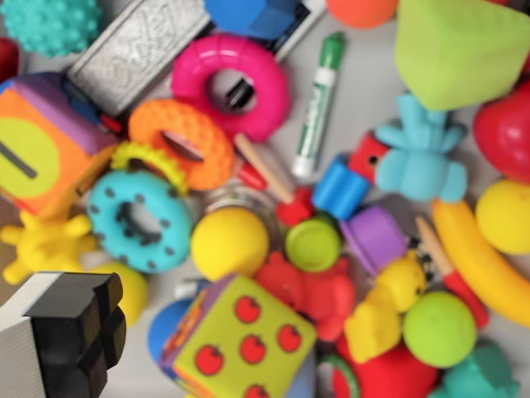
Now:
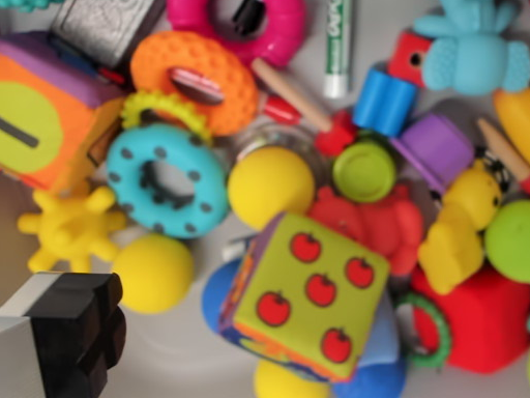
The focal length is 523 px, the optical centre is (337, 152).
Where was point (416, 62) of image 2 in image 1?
[373, 162]
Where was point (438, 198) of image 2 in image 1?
[371, 278]
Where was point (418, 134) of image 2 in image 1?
[363, 222]
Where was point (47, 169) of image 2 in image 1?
[39, 198]
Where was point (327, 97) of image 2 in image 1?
[294, 173]
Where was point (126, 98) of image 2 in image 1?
[120, 145]
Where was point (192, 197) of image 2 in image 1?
[158, 237]
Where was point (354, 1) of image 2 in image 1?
[331, 101]
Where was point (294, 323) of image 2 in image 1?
[224, 375]
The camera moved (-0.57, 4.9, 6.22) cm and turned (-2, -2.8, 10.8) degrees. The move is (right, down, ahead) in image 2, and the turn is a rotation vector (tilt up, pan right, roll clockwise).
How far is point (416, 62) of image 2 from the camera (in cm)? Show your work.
In image 1: (373, 162)
Lens distortion: small
Without the rotation = (373, 162) rotated by (2, 2.8, -10.8) degrees = (398, 134)
Shift in y = 134 - 62 = 72 px
Pixels from centre = 134 - 152 = -18 px
Depth = (focal length * move down - pixels from centre * move ahead) / shift = (523 * 4.9 - (-18) * 6.22) / 72 = (2562.7 - (-111.96)) / 72 = 2674.66 / 72 = 37.1 cm
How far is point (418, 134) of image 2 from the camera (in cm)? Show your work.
In image 1: (363, 222)
Lens distortion: small
Without the rotation = (363, 222) rotated by (2, 2.8, -10.8) degrees = (399, 195)
Shift in y = 195 - 134 = 61 px
Pixels from centre = 195 - 152 = 43 px
Depth = (focal length * move down - pixels from centre * move ahead) / shift = (523 * 4.9 - 43 * 6.22) / 61 = (2562.7 - 267.46) / 61 = 2295.24 / 61 = 37.6 cm
